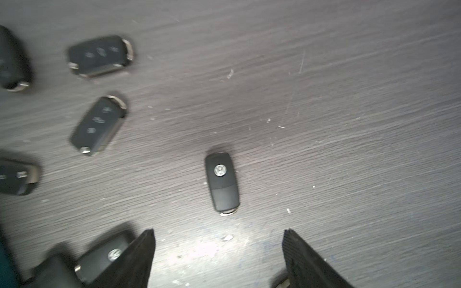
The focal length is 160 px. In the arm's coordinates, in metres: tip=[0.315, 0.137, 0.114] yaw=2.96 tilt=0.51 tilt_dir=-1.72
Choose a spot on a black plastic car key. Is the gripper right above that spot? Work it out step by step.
Black plastic car key: pixel (100, 257)
Going straight down, the gripper lands at: (226, 196)
Error right in the image ≈ -0.142 m
Error up in the image ≈ -0.065 m
Image right, in the arm's axes = (cos(yaw), sin(yaw)) = (cos(2.96), sin(2.96)) = (-0.984, 0.181)
Image up, in the arm's axes = (-sin(yaw), cos(yaw)) = (-0.181, -0.984)
Move = error right × image right + error up × image up = -0.142 × (-0.984, 0.181) + (-0.065) × (-0.181, -0.984) = (0.151, 0.038) m
Target = tip + move = (0.315, 0.137) + (0.151, 0.038) = (0.466, 0.175) m
Length of the move = √(0.151² + 0.038²) = 0.156 m
Lined up (within 0.02 m)? 0.156 ≥ 0.02, so no
